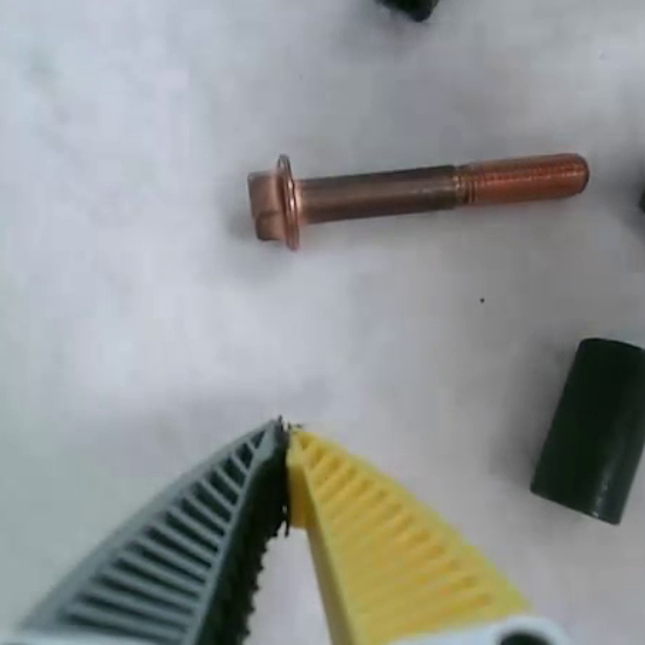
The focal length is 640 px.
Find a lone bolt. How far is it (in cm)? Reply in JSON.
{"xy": [419, 196], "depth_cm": 13.8}
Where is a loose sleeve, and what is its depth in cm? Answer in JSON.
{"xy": [601, 428], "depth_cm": 12.5}
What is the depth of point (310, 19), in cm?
15.7
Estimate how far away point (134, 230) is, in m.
0.150
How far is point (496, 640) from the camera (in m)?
0.076
